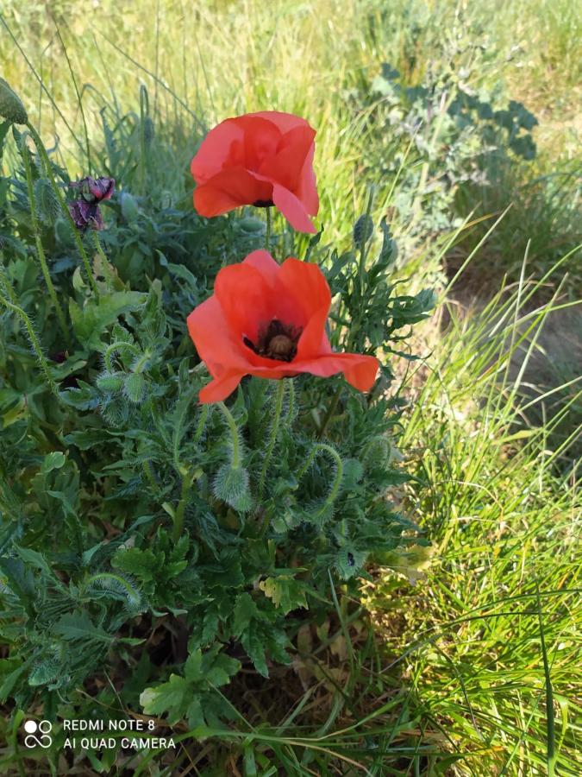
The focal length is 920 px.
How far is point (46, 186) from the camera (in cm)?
57.1
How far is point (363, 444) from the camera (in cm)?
57.5
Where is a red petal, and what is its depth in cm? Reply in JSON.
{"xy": [344, 364], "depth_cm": 41.5}
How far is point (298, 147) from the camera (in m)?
0.50
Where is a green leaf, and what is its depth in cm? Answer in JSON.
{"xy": [102, 315], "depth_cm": 55.8}
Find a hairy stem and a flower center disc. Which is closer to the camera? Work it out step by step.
Hairy stem: at (40, 243), depth: about 52.9 cm
Flower center disc: at (276, 341), depth: about 47.0 cm
Depths: 47.0 < 52.9
Closer to the camera: flower center disc
